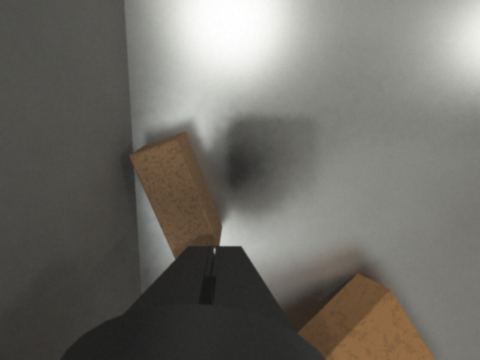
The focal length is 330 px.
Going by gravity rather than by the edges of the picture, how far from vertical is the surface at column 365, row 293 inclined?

about 0 deg

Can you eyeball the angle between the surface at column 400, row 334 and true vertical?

about 65 deg

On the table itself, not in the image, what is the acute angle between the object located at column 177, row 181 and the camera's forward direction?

about 22 deg

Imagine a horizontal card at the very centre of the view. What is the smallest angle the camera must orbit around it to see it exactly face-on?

about 17 deg

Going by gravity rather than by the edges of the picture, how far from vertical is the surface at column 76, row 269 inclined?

about 0 deg

